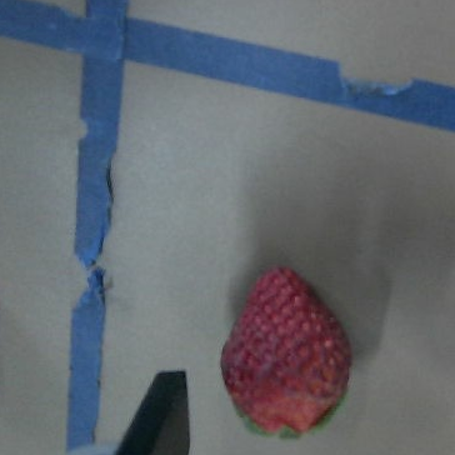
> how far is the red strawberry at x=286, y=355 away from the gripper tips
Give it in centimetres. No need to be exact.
4
